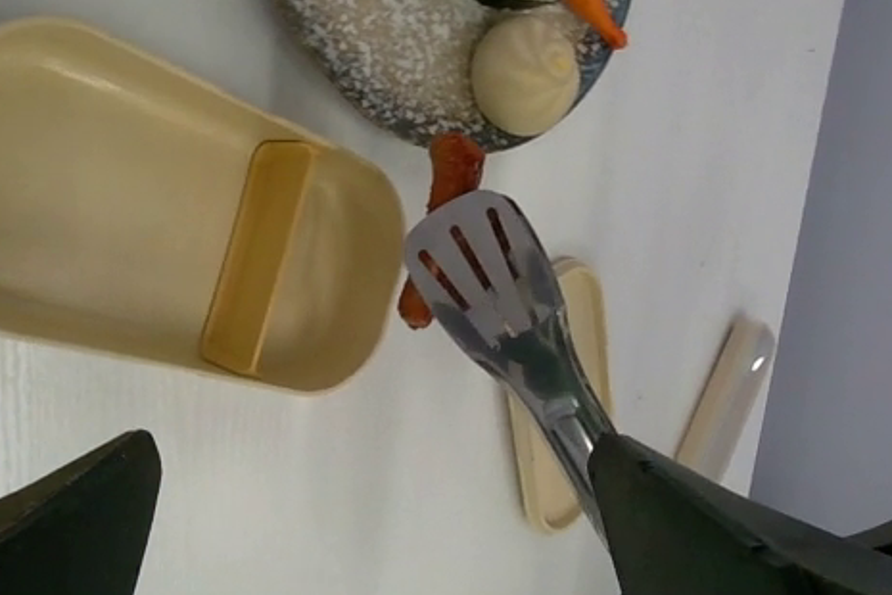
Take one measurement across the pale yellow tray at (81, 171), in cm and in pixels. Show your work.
Real span ~ 10.5 cm
Edges: (122, 354), (191, 78)
Span in the image = sqrt((191 - 122)**2 + (354 - 78)**2) = 284 px
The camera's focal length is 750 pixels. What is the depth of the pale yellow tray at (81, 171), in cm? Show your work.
Depth = focal length * real span / span in the image = 750 * 10.5 / 284 = 27.7 cm
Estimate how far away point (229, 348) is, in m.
0.31
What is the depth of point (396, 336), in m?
0.40
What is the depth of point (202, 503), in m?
0.34
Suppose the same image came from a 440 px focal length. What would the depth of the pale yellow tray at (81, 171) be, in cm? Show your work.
Depth = focal length * real span / span in the image = 440 * 10.5 / 284 = 16.3 cm
